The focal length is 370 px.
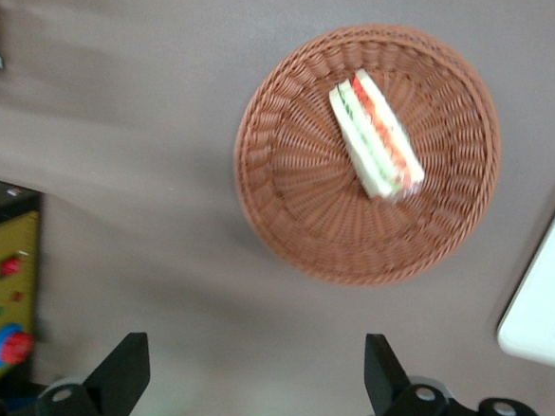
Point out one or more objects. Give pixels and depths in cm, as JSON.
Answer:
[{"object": "sandwich", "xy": [376, 135], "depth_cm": 36.3}, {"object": "basket", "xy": [294, 226], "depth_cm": 47.3}, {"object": "tray", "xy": [550, 301], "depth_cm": 49.3}]

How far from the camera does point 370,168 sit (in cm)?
35.3

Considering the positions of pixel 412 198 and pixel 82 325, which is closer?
pixel 412 198

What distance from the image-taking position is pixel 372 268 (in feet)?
1.50

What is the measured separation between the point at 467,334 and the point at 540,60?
1.209 feet

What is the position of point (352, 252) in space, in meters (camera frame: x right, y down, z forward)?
(0.097, 0.058, 0.473)

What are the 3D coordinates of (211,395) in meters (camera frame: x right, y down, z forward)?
(-0.106, 0.300, 0.577)

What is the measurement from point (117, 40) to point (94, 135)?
12.0 centimetres

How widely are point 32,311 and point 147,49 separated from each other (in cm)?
41.0

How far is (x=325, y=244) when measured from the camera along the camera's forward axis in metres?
0.48

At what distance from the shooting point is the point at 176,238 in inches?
20.01

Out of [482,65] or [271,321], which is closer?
[482,65]

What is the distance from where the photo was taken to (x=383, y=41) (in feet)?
1.24

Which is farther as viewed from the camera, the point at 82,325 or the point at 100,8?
the point at 82,325

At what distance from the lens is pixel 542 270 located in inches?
18.97

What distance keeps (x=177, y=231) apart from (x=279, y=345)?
0.739 feet

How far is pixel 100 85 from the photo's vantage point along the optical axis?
461 mm

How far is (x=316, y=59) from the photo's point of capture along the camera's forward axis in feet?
1.29
